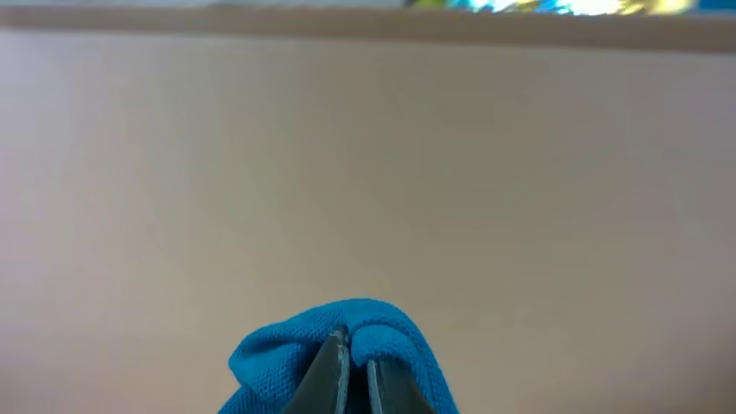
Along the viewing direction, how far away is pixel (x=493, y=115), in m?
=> 0.399m
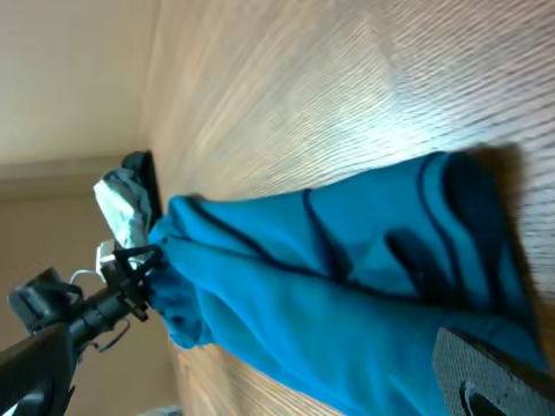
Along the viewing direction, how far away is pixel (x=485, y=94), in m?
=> 0.135m
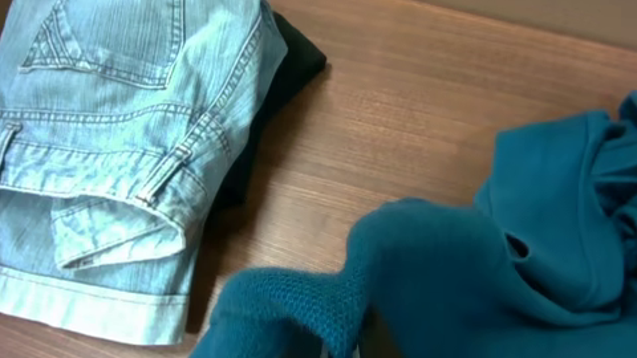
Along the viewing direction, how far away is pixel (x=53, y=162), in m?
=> 0.342m
